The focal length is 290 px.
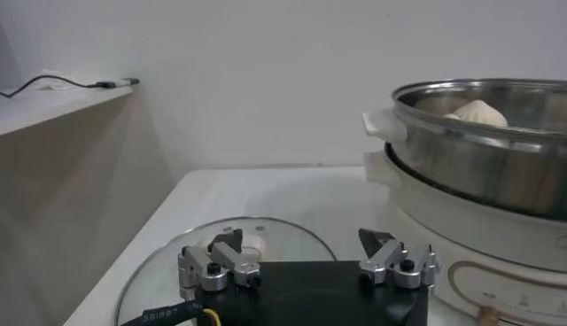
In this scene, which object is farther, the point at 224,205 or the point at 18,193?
the point at 18,193

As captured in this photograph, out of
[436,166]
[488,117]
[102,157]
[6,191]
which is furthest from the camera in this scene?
[6,191]

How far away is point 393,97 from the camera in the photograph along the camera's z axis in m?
0.356

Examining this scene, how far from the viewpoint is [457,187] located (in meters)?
0.269

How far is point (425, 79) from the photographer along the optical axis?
0.607 meters

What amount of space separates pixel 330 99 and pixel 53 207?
31.55 inches

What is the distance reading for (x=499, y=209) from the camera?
0.811 ft

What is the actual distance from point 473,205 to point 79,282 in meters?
1.099

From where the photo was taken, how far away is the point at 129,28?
60.7 cm

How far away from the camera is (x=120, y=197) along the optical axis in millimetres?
772

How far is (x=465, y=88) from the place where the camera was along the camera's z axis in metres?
0.438

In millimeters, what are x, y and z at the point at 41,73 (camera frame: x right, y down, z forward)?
(-559, -211, 657)

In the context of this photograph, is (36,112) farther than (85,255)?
No

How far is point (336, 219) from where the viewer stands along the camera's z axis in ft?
1.653

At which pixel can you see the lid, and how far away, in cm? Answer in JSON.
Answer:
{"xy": [156, 282], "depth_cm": 39.0}

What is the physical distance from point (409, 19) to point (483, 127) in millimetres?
416

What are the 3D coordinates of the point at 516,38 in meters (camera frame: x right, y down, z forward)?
(0.450, -0.249, 0.564)

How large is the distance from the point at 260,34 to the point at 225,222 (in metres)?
0.382
